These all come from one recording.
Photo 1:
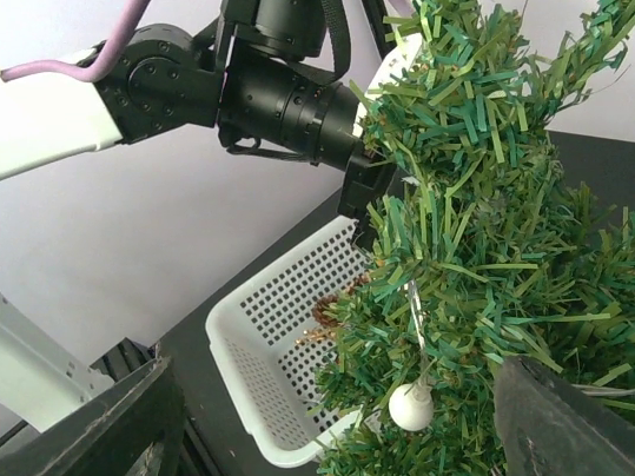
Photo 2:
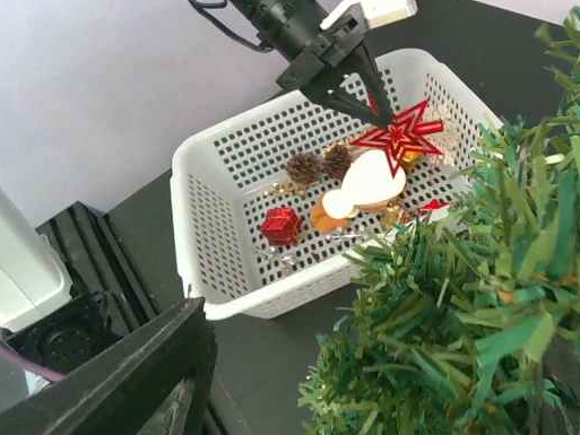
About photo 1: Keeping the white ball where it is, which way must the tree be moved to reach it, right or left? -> Left
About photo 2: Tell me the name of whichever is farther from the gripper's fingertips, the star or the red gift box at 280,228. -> The red gift box
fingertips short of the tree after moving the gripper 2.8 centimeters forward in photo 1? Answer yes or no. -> Yes
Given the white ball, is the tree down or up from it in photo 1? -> Up
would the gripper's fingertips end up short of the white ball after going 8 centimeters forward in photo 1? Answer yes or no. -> No
